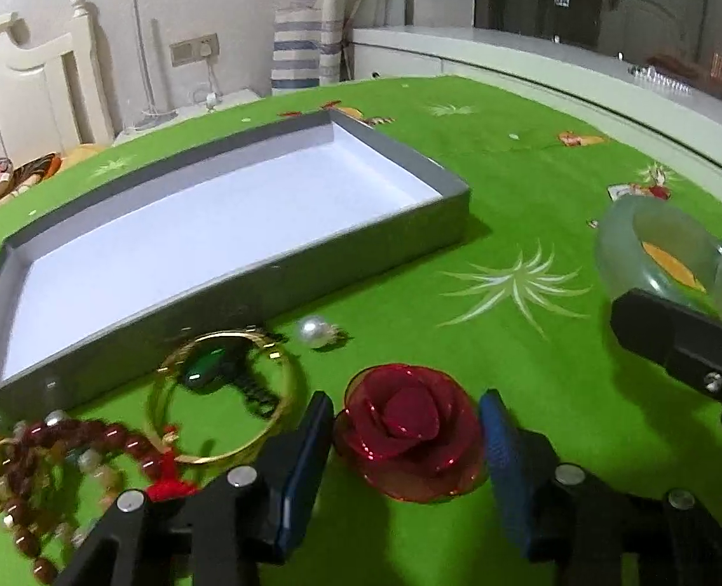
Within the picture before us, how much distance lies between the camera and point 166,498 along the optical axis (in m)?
0.096

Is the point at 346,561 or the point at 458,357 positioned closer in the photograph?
the point at 346,561

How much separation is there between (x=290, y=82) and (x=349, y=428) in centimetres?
112.4

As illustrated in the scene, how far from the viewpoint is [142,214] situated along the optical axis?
0.247m

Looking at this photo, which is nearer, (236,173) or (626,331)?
(626,331)

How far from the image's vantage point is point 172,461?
110 mm

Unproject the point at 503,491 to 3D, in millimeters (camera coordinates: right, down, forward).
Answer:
(32, 46, 77)

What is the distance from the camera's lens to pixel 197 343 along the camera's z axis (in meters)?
0.149

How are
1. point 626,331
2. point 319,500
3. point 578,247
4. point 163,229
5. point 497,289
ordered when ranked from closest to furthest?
point 626,331 → point 319,500 → point 497,289 → point 578,247 → point 163,229

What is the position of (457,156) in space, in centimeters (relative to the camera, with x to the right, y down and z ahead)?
(7.3, -10.6, 28.3)

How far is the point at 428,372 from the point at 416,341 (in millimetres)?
37

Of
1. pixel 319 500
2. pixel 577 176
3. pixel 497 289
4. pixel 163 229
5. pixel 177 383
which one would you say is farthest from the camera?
pixel 577 176

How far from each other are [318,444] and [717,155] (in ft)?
1.305

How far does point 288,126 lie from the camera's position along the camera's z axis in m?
0.283

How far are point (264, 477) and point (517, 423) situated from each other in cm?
8.9

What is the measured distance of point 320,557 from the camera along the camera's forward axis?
9.6cm

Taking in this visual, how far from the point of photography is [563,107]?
39.0 cm

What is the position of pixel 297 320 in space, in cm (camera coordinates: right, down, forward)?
(-2.7, 1.1, 16.6)

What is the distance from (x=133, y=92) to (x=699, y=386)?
151.0cm

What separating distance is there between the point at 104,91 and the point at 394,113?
1.234 meters

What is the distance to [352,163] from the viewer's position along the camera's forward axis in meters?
0.274

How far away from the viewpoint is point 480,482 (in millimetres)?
108

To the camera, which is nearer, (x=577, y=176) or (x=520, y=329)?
(x=520, y=329)
